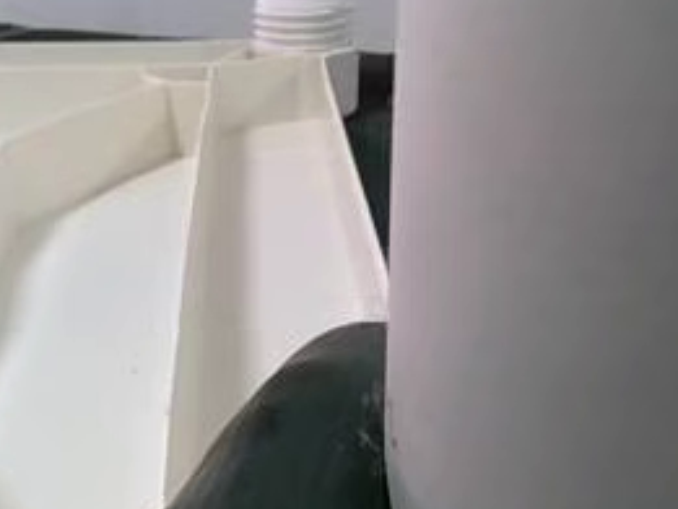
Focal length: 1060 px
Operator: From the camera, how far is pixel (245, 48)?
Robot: The camera is 53.5 centimetres from pixel (245, 48).
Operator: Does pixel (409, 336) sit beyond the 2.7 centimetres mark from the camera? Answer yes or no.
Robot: yes
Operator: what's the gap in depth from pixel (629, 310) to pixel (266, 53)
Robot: About 47.8 centimetres.
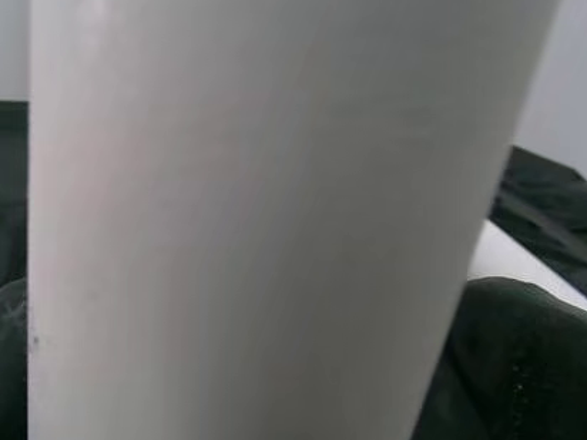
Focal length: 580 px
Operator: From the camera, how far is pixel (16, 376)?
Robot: The camera is 5.9 centimetres from pixel (16, 376).
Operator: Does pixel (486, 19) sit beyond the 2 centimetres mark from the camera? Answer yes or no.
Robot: yes
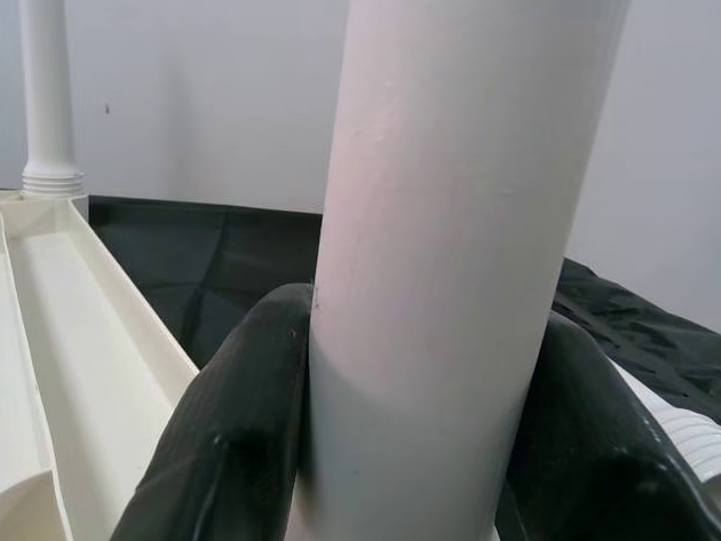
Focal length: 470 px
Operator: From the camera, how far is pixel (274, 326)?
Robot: The camera is 7.0 centimetres from pixel (274, 326).
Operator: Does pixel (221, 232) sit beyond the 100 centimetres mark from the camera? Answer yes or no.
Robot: no
